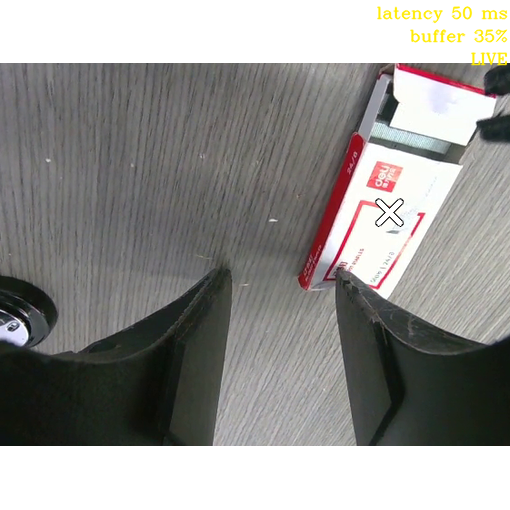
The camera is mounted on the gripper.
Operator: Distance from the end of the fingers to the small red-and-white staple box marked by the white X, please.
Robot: 5.1 cm in a straight line.
